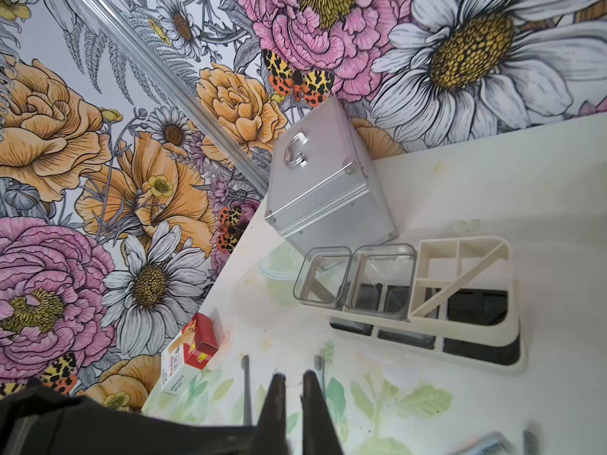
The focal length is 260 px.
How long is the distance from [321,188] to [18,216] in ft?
2.039

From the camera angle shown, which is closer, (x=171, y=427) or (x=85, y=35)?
(x=171, y=427)

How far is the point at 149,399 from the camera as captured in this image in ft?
1.954

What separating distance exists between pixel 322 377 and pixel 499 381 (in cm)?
21.0

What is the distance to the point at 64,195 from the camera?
0.543 m

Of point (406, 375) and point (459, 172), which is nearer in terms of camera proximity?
point (406, 375)

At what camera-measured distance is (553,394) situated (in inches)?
9.32

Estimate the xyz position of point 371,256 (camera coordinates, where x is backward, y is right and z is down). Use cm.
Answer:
(-31.4, 8.1, 3.3)

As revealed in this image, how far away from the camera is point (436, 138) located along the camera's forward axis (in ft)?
1.668

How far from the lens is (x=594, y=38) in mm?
323

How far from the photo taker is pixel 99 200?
0.587 m

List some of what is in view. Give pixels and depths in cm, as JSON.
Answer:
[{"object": "white toothbrush holder", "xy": [510, 315], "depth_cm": 20.3}]

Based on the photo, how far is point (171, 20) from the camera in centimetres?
55.2

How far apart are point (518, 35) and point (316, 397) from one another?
1.536ft

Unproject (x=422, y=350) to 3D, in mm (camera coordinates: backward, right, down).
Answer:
(-316, 145, 142)

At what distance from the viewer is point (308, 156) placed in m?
0.428

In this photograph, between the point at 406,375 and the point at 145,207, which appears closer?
the point at 406,375

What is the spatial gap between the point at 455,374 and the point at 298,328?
9.50 inches
